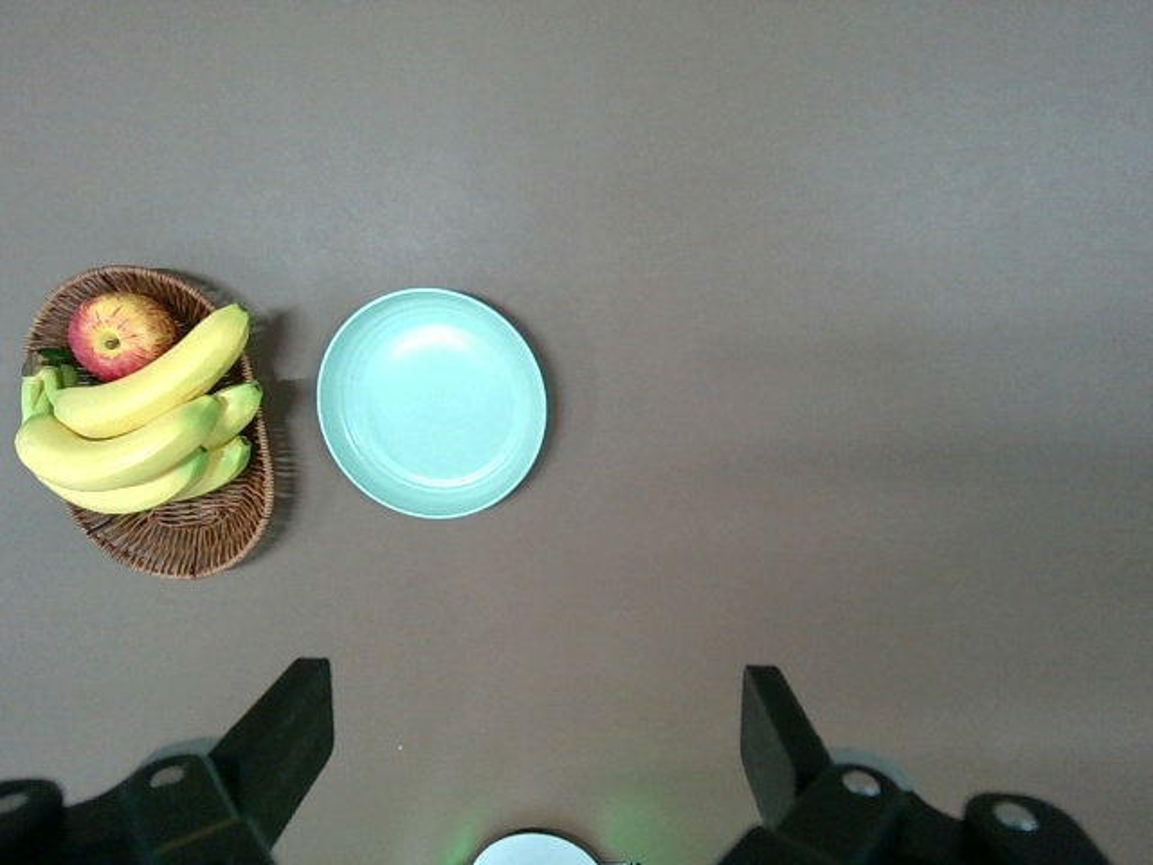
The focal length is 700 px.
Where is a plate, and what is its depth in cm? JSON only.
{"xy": [429, 386], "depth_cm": 61.1}
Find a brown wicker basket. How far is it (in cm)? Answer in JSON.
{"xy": [193, 539], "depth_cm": 65.1}
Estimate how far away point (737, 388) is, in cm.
59.7
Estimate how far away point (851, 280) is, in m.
0.571
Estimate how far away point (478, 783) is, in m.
0.708
